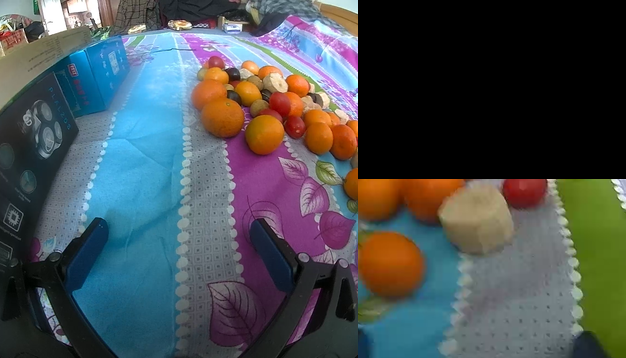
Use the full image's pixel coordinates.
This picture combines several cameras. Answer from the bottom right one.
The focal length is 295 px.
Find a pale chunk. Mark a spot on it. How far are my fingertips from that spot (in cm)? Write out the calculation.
Where the fingertips would meet: at (475, 336), depth ≈ 12.9 cm
Pale chunk: at (477, 218), depth ≈ 14.8 cm
Ahead = object depth − fingertip depth = 14.8 − 12.9 = 1.9 cm
Right of the fingertips ≈ 0.1 cm
Down from the fingertips ≈ -5.4 cm
Total distance = √(ahead² + right² + down²) = √(1.9² + 0.1² + (-5.4)²) = 5.7 cm
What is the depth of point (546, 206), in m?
0.18
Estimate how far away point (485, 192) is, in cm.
15.9
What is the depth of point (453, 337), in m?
0.13
